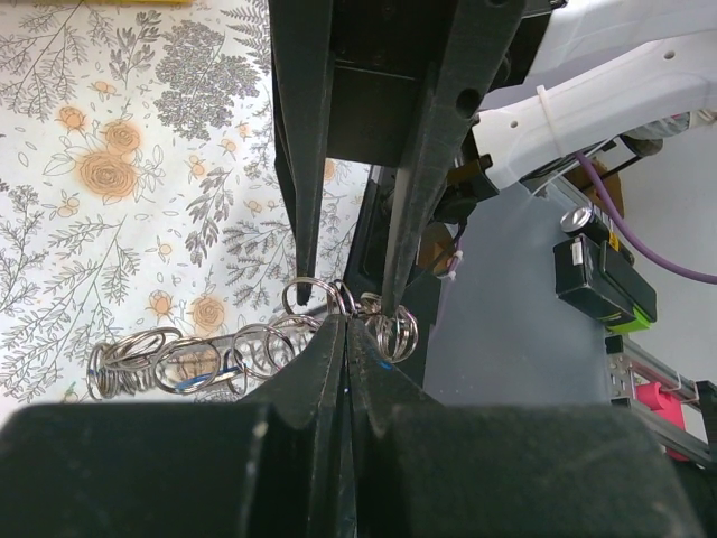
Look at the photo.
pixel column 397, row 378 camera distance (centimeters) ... 9.1
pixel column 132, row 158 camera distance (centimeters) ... 37.9
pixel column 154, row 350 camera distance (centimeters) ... 33.5
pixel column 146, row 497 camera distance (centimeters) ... 3.0
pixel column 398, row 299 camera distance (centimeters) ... 16.5
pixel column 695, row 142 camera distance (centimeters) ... 235.4
